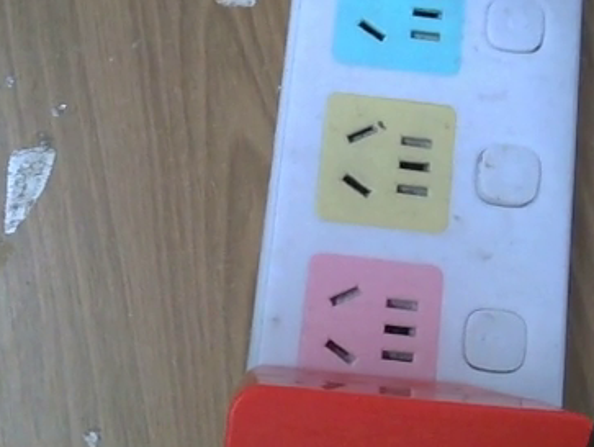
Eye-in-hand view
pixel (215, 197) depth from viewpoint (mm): 192
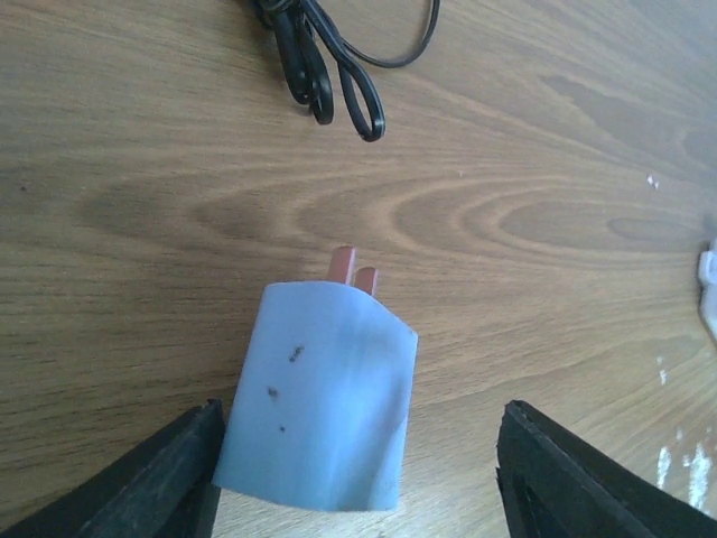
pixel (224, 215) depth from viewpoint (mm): 112
